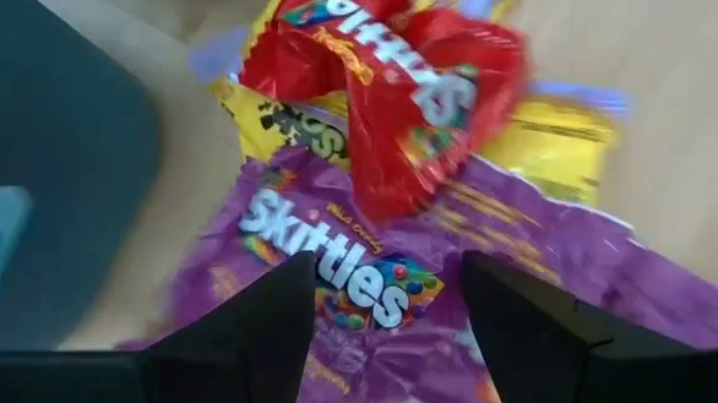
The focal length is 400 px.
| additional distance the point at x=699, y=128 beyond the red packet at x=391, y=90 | 2.8 cm. |
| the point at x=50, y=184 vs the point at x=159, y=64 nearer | The point at x=50, y=184. |
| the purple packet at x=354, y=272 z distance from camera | 10.7 cm. |
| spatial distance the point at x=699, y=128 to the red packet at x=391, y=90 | 10.4 cm. |
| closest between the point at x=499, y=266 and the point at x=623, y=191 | The point at x=499, y=266. |
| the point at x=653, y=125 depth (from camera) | 12.7 cm. |
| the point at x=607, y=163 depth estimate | 12.8 cm. |
